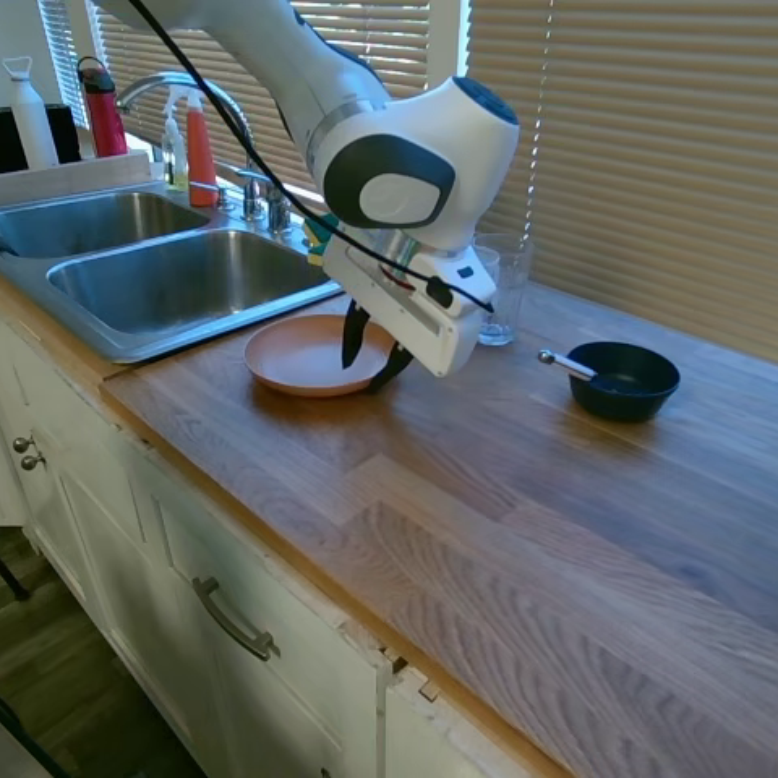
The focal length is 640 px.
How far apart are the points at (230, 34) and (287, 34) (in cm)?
4.6
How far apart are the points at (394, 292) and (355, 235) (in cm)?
7.2
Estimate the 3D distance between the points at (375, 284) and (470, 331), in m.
0.119
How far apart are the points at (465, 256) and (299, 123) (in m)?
0.193
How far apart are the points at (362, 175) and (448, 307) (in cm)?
15.6
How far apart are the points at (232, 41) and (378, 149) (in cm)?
14.3
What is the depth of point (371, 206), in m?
0.508
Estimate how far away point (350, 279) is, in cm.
68.7
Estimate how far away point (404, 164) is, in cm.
48.8
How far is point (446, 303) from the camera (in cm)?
59.2
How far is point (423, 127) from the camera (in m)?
0.498
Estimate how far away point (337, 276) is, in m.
0.699
